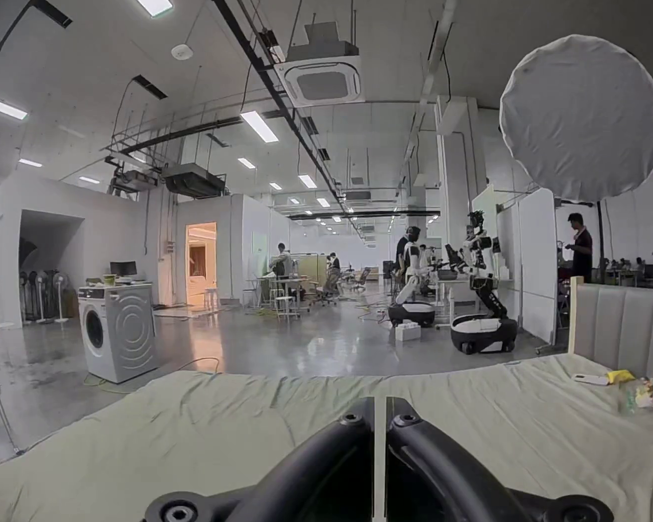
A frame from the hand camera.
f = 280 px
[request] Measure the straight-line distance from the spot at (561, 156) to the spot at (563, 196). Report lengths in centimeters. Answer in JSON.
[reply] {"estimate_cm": 23}
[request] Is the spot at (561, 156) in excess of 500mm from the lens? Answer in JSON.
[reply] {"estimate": true}
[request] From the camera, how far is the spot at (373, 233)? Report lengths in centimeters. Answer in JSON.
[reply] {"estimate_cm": 735}
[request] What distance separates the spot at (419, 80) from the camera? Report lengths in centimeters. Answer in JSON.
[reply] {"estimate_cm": 515}
